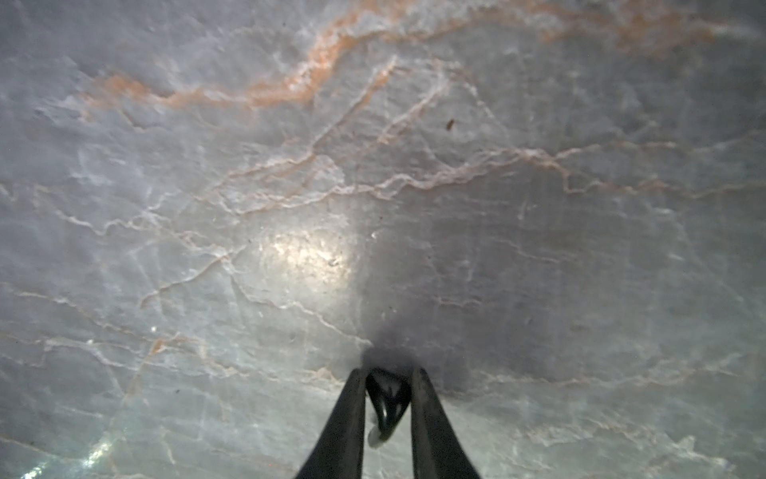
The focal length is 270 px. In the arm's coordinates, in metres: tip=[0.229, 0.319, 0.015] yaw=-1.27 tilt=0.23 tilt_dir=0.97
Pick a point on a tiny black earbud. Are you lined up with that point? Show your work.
Tiny black earbud: at (387, 400)
Going straight down, the gripper lands at: (384, 383)
Error right in the image ≈ 0.001 m
Error up in the image ≈ -0.003 m
Image right, in the arm's axes = (cos(yaw), sin(yaw)) = (cos(-1.27), sin(-1.27)) = (0.296, -0.955)
Image up, in the arm's axes = (-sin(yaw), cos(yaw)) = (0.955, 0.296)
Move = error right · image right + error up · image up = 0.001 · (0.296, -0.955) + (-0.003) · (0.955, 0.296) = (-0.003, -0.002) m
New position = tip + move = (0.229, 0.319) + (-0.003, -0.002) = (0.226, 0.317) m
Length of the move = √((-0.003)² + (-0.002)²) = 0.004 m
Lined up (within 0.02 m)? 0.004 < 0.02, so yes
